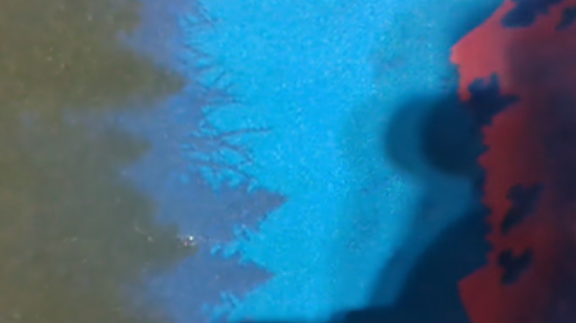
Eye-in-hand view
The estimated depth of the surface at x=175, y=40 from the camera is two hundred fifty-four millimetres.
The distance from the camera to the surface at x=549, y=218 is two hundred fifty-three millimetres.
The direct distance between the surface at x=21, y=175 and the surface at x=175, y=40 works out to sixty-six millimetres.
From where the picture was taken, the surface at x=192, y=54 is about two hundred fifty-four millimetres away.
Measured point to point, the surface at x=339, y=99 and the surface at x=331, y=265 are fifty-four millimetres apart.
